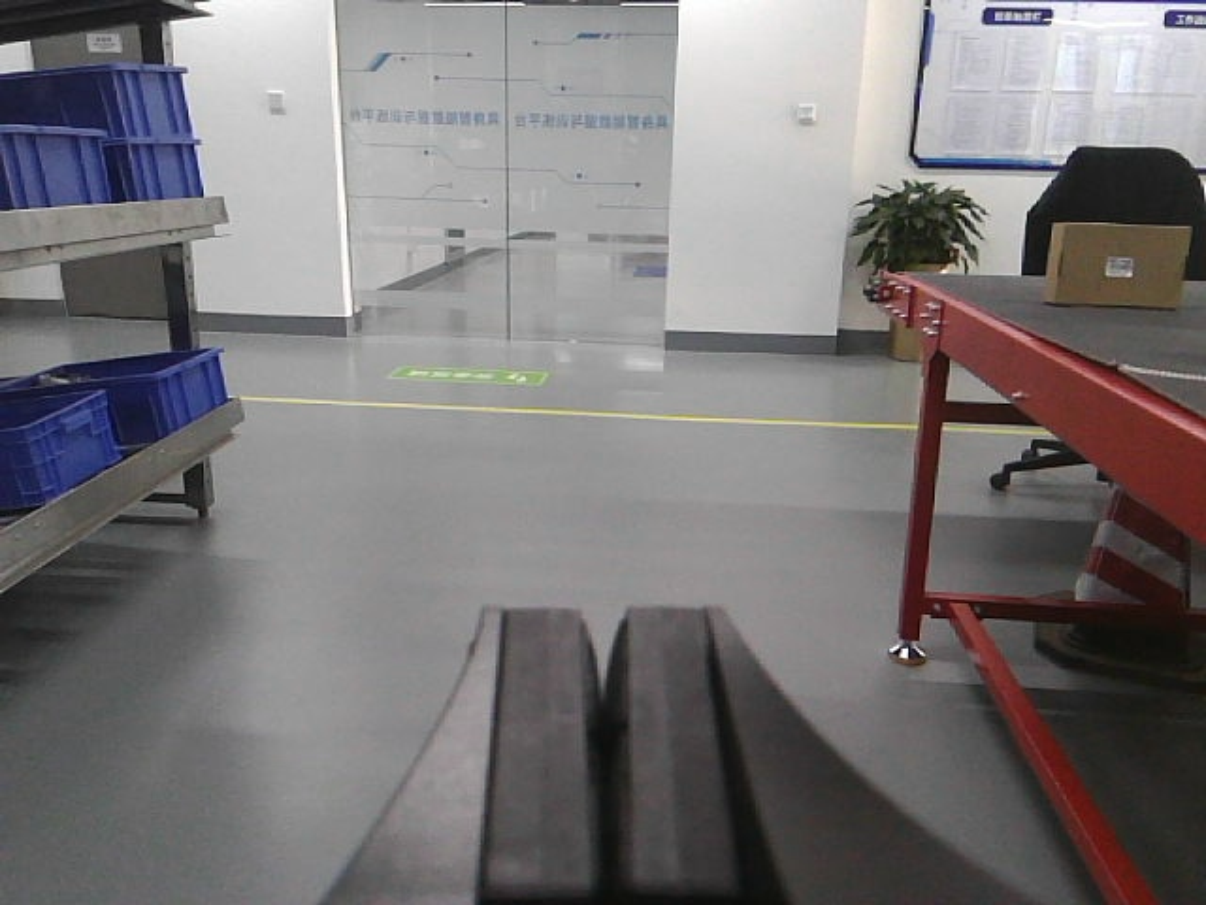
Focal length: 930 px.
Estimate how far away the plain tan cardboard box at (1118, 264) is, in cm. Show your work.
Physical span ≈ 24.5 cm
Opposite edges: (1049, 262), (1184, 267)
Span in the image = √((1184 - 1049)² + (267 - 262)²) = 135 px
Distance = focal length · physical span / span in the image = 930 · 24.5 / 135 = 168.8 cm
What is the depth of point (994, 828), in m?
1.459
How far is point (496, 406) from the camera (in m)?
3.860
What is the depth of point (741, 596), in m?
2.211
